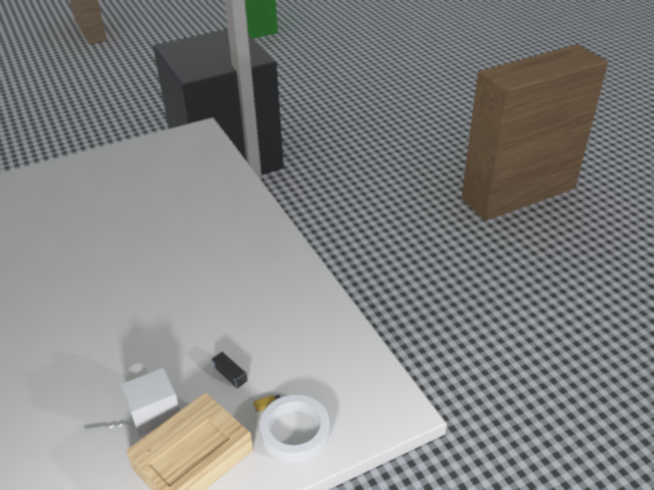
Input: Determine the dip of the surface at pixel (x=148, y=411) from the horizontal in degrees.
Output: 89
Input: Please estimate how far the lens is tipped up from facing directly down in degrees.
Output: 49
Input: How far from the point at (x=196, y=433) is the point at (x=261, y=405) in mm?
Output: 115
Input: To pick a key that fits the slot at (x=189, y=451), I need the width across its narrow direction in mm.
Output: 50
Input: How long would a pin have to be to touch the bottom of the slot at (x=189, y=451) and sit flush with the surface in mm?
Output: 4
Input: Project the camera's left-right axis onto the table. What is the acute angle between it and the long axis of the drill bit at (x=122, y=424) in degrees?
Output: 9
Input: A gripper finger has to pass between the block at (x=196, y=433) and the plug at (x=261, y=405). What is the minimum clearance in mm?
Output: 47
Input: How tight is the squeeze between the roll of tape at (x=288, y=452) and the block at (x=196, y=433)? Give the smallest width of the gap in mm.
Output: 17
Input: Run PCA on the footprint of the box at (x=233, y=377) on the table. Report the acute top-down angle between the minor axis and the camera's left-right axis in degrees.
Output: 43
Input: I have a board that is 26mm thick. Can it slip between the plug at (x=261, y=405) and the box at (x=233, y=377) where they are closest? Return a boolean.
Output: True
